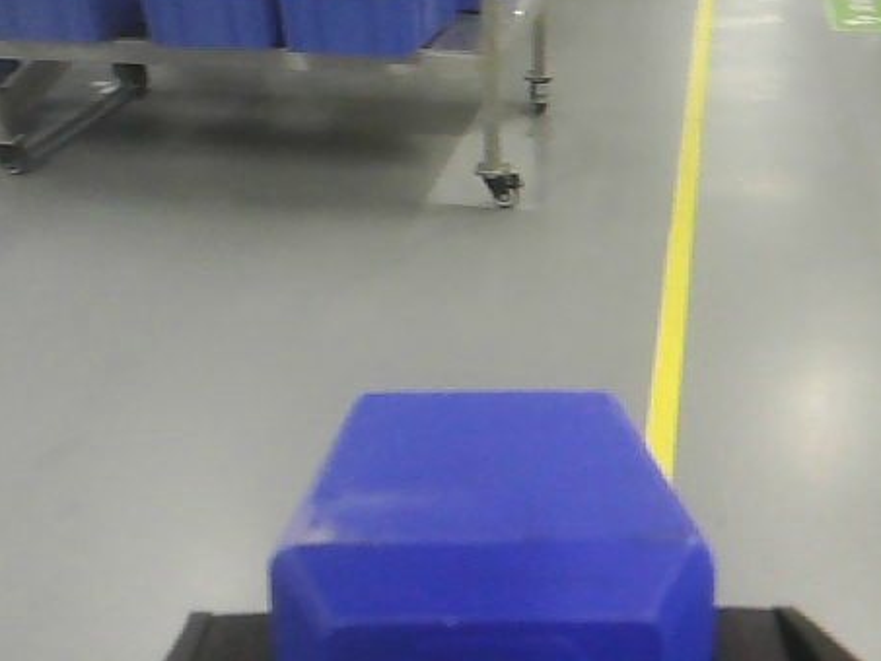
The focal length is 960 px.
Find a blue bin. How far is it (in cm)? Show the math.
Pixel: (193, 12)
Edges: (146, 13), (277, 13)
Apparent size = 277 - 146 = 131 px
Physical size ~ 32.5 cm
Depth = focal length * physical size / apparent size = 960 * 32.5 / 131 = 238.2 cm
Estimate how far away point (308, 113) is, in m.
3.04
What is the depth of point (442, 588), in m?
0.09
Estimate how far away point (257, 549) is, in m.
1.51
